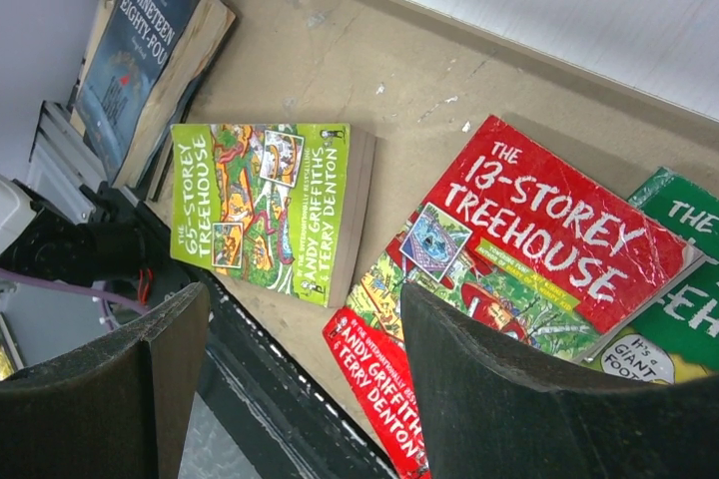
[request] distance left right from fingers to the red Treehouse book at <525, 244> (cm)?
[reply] right 11.8 centimetres
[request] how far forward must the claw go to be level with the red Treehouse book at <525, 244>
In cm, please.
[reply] about 6.4 centimetres
